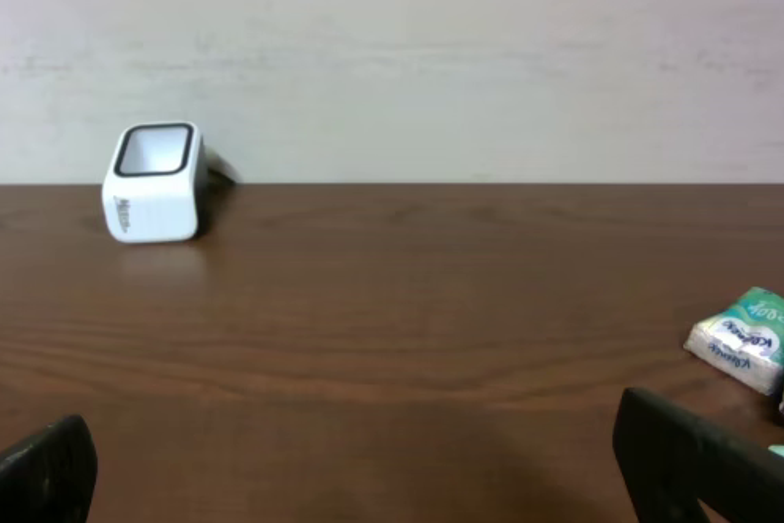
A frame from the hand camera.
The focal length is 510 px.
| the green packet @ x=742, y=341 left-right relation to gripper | right |
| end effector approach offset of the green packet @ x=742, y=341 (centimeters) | 19.8 |
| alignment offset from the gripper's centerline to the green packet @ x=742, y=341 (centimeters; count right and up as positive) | (25.1, -10.5) |
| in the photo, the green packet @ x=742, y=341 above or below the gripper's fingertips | above |
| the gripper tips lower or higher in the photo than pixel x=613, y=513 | higher |
